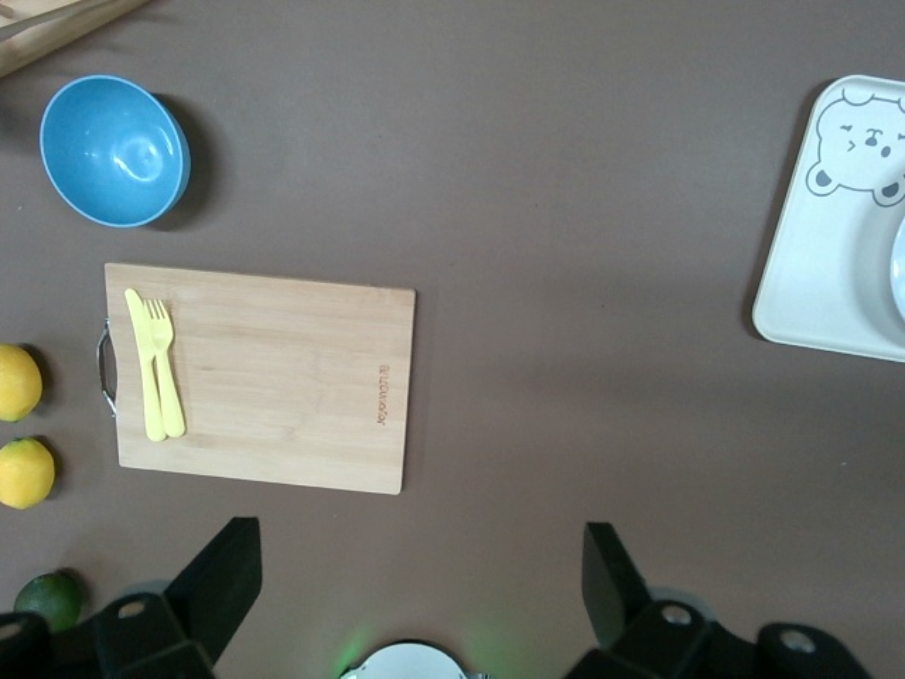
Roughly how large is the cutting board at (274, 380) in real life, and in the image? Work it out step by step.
Real size ≈ 32.5 cm
Opposite edges: (116, 366), (407, 392)
Apparent size = √((407 − 116)² + (392 − 366)²) = 292 px
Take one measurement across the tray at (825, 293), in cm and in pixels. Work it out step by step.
Real size ≈ 26.7 cm
Opposite edges: (829, 86), (829, 350)
Apparent size = 350 − 86 = 264 px
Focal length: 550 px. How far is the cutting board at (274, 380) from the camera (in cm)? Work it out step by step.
Distance from the camera = focal length × real size / apparent size = 550 × 32.5 / 292 = 61.2 cm
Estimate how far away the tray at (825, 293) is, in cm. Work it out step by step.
Distance from the camera = focal length × real size / apparent size = 550 × 26.7 / 264 = 55.6 cm
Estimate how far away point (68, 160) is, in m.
0.53
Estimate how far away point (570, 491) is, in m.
0.64
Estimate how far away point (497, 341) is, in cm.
60.1
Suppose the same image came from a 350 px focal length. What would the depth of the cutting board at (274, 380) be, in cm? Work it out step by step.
Distance from the camera = focal length × real size / apparent size = 350 × 32.5 / 292 = 39.0 cm
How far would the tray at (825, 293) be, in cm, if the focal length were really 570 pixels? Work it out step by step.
Distance from the camera = focal length × real size / apparent size = 570 × 26.7 / 264 = 57.6 cm
